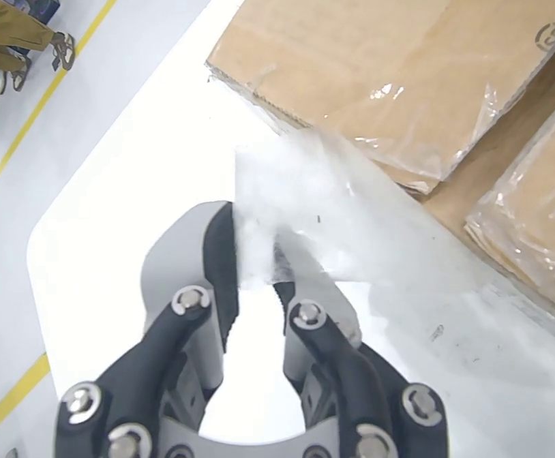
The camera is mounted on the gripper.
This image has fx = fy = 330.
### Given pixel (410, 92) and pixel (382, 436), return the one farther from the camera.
Pixel (410, 92)

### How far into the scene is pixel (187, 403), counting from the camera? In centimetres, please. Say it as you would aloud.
Eight centimetres

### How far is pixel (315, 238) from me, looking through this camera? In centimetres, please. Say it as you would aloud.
Ten centimetres

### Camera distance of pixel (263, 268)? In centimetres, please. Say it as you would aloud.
Eleven centimetres

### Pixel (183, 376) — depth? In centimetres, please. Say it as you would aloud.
Eight centimetres

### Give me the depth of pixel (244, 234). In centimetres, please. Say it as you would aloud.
Eleven centimetres

